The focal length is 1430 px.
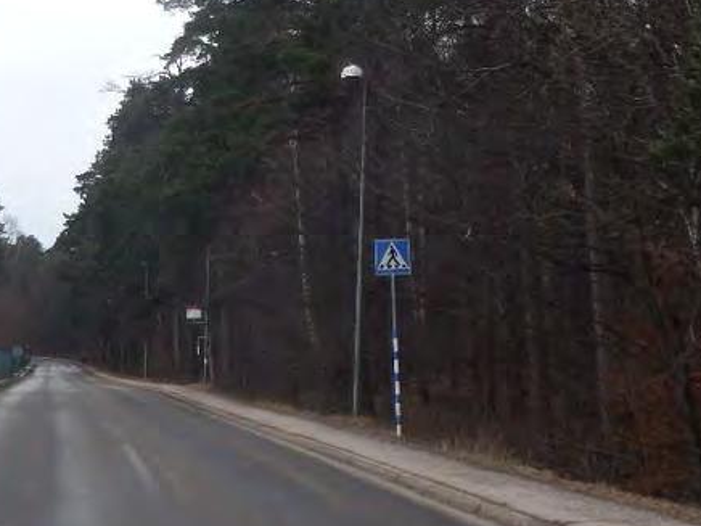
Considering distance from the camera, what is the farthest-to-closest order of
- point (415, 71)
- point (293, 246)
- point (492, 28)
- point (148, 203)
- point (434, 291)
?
point (148, 203) > point (293, 246) > point (434, 291) > point (415, 71) > point (492, 28)

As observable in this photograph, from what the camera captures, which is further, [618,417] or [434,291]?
[434,291]

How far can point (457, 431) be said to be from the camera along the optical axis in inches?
1015

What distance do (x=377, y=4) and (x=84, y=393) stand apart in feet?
87.9

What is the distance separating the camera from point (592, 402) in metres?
24.2

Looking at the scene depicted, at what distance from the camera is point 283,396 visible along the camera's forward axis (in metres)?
44.7

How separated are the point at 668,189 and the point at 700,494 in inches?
183

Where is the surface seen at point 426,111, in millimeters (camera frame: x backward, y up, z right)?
(-25220, 2669, 1346)

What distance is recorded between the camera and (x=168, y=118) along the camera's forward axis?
2137 inches

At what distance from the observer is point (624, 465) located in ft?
72.7

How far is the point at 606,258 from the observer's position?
21.8 m

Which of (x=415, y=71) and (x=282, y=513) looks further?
(x=415, y=71)

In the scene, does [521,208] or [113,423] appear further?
[113,423]

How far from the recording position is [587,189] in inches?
804

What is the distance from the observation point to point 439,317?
107ft

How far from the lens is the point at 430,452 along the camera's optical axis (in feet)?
71.8

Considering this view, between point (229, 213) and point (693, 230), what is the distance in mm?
33765

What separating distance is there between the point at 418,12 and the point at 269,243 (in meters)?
19.5

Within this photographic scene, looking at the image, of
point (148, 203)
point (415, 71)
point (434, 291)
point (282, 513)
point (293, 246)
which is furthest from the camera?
point (148, 203)

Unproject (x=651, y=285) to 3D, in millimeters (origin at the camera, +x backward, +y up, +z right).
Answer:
(-19838, -294, 4110)

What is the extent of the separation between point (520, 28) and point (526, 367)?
1011cm

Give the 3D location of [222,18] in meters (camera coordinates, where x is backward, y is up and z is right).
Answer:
(-39.15, 6.76, -3.53)

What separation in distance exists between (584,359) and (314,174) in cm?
1522
